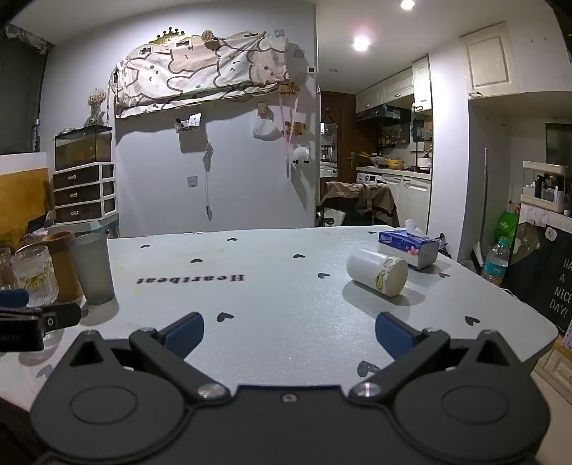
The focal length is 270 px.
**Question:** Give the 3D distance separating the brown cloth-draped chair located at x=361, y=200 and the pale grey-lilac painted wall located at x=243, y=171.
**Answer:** Around 65.6 centimetres, point to point.

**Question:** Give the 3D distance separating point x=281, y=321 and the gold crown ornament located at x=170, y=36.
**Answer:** Around 156.5 centimetres, point to point.

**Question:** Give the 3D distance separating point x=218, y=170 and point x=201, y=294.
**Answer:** Around 102.7 centimetres, point to point.

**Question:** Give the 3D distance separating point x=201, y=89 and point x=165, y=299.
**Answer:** Around 116.0 centimetres, point to point.

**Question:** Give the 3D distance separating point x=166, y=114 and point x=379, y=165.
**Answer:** Around 249.2 centimetres, point to point.

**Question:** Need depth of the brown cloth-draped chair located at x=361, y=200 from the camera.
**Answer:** Roughly 141.9 centimetres.

